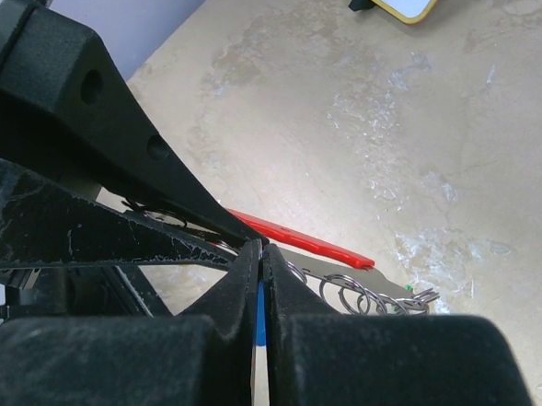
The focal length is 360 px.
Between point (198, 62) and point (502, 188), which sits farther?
point (198, 62)

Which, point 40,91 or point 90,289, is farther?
point 90,289

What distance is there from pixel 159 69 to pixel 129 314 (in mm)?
384

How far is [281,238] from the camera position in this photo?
209 mm

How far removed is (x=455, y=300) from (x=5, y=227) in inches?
16.01

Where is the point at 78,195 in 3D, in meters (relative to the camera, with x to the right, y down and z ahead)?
(-0.047, -0.002, 0.088)

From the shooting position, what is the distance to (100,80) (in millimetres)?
85

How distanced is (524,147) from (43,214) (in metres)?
0.469

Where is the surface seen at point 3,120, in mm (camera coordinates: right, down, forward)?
(-57, -18, 77)

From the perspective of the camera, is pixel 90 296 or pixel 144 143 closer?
pixel 144 143

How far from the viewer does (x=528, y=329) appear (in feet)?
1.152

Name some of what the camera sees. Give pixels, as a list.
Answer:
- green tag (408, 288)
- blue-tagged key (259, 310)

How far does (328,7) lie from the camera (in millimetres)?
532

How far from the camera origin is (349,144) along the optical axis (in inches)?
18.20

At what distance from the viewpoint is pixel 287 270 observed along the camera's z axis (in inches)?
4.34

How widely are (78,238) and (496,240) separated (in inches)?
16.26

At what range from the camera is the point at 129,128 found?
0.099m

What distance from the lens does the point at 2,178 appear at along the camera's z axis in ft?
0.220
